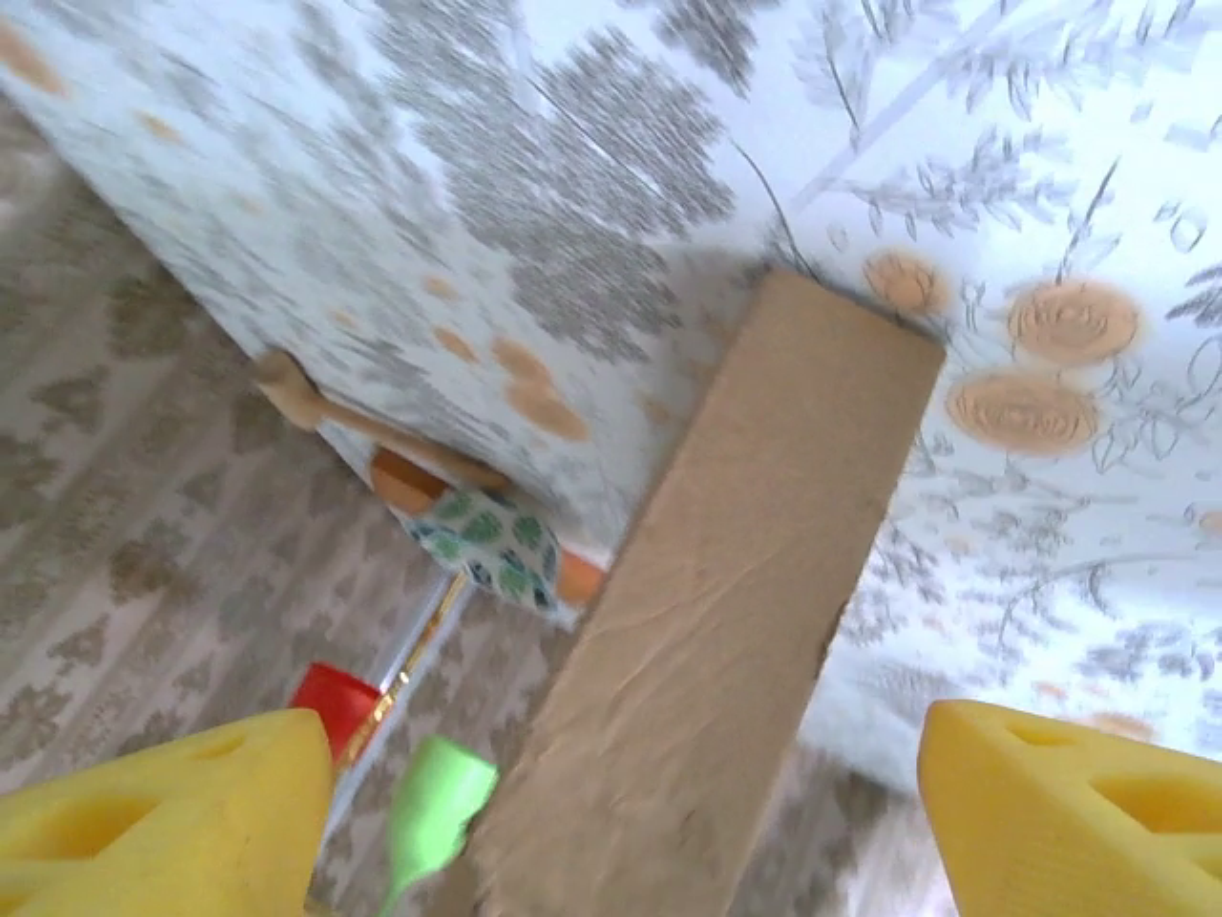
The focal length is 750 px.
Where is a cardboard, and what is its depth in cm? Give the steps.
Location: (631, 803)
Edge pixels: (604, 587), (808, 695)
Span in the image = √((808 - 604)² + (695 - 587)²) = 231 px
Actual span ≈ 5.0 cm
Depth = focal length · actual span / span in the image = 750 · 5.0 / 231 = 16.2 cm
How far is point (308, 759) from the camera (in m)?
0.088
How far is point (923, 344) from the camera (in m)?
0.195
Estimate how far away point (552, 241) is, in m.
0.242
